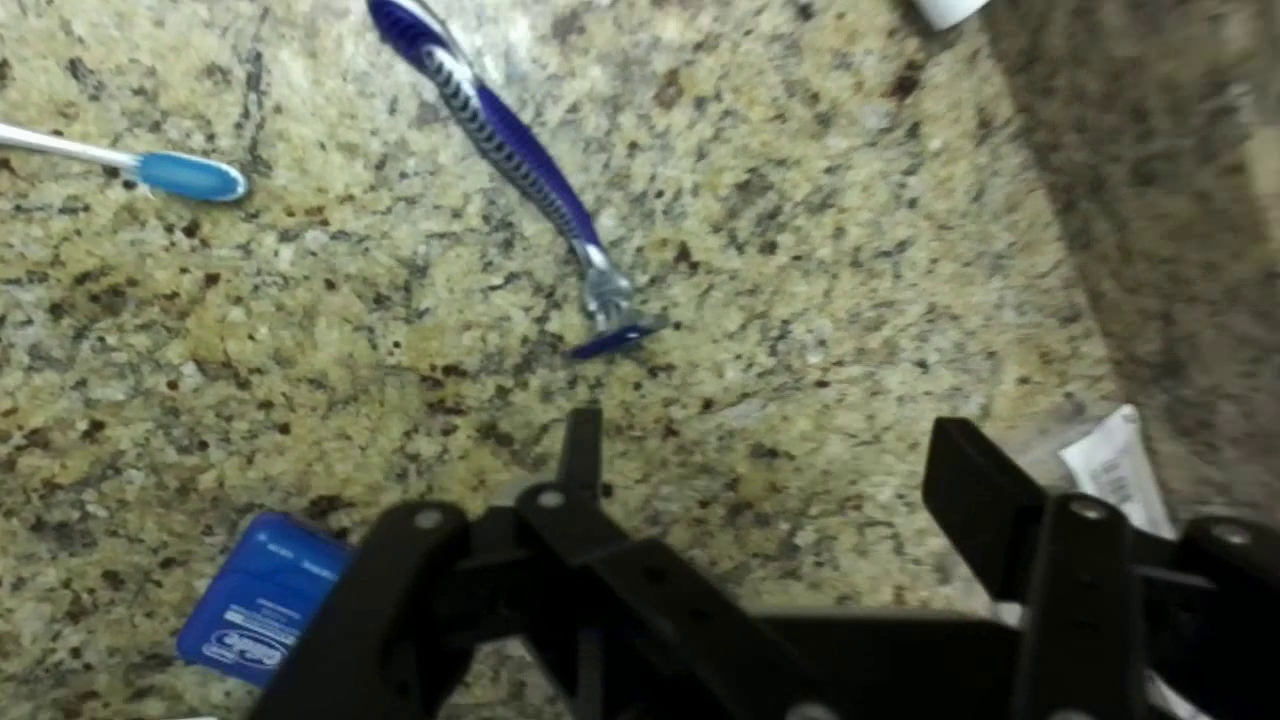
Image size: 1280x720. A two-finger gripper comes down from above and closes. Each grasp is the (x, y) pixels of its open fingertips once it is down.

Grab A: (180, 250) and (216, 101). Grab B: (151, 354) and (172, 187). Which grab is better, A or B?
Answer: A

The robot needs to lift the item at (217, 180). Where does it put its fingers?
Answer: [[186, 232], [210, 120]]

